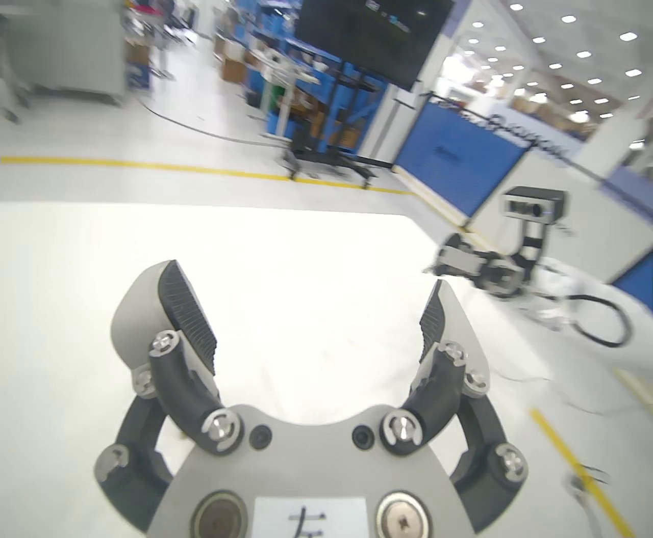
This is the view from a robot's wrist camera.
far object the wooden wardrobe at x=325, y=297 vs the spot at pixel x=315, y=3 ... can't see any wooden wardrobe
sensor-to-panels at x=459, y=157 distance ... 9.1 feet
